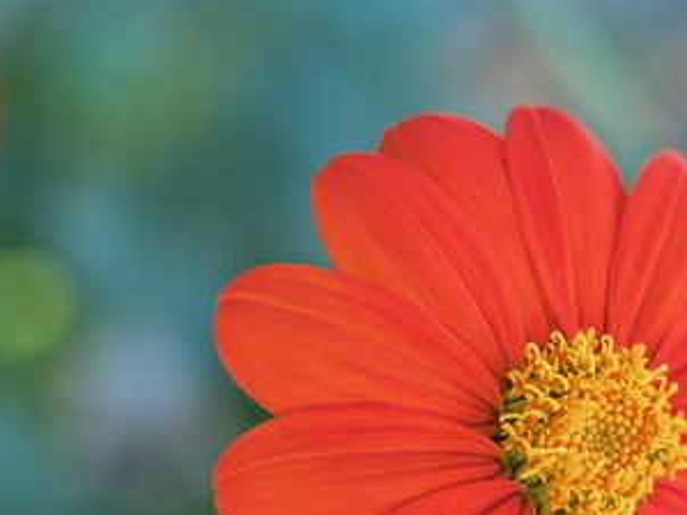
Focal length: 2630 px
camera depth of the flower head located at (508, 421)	274 mm
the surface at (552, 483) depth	278 mm
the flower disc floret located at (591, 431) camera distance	278 mm
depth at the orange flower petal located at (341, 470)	262 mm
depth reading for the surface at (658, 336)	278 mm
